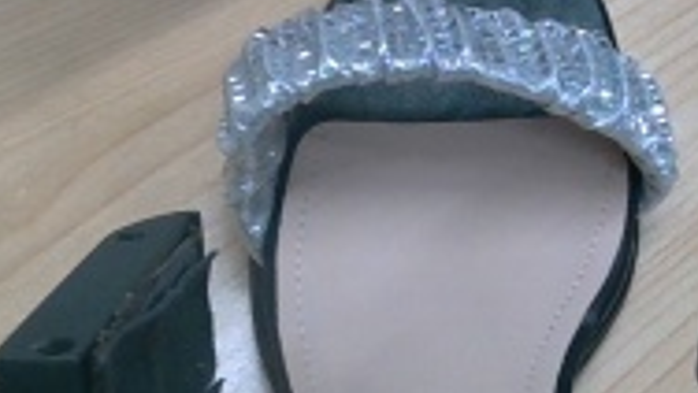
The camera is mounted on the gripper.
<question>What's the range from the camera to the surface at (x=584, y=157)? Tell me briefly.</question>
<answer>Close to 0.183m.</answer>
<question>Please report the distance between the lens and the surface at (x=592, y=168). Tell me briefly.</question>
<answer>About 0.182m.</answer>
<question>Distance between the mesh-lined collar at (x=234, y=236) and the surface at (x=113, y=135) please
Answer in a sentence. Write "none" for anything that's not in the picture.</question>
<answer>none</answer>
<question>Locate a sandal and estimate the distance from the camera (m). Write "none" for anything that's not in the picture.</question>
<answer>(x=451, y=376), 0.148m</answer>
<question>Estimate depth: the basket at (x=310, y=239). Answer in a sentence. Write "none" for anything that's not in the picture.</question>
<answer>none</answer>
